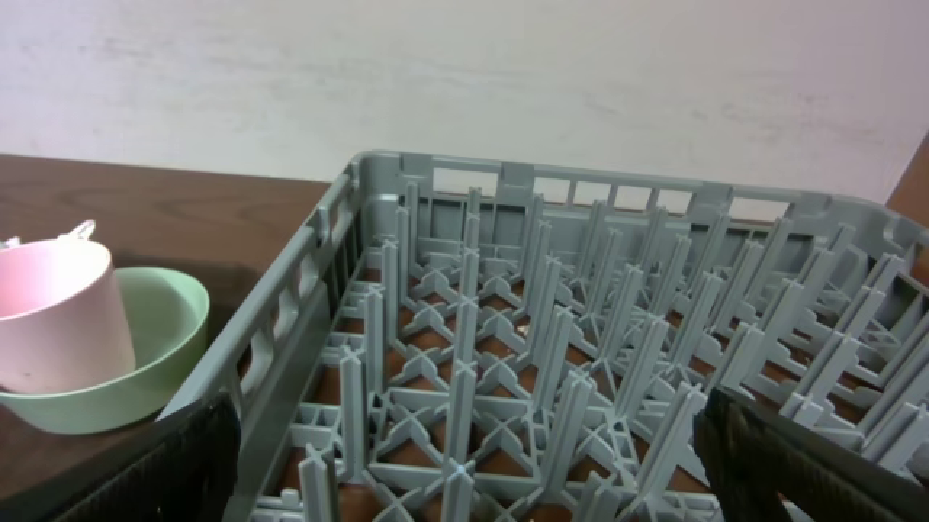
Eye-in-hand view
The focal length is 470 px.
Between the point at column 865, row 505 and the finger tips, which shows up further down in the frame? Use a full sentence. The point at column 865, row 505 is further down in the frame.
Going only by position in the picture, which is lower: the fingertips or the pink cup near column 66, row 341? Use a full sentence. The fingertips are lower in the picture.
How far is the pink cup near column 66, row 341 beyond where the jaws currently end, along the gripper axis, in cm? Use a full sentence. The gripper's remaining advance to be level with the pink cup near column 66, row 341 is 12.6 cm.
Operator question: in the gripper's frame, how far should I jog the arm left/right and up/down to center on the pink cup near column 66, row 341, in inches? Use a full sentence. In gripper coordinates, pointing the fingers straight at the pink cup near column 66, row 341 calls for a shift of 8.0 in to the left and 2.6 in down.
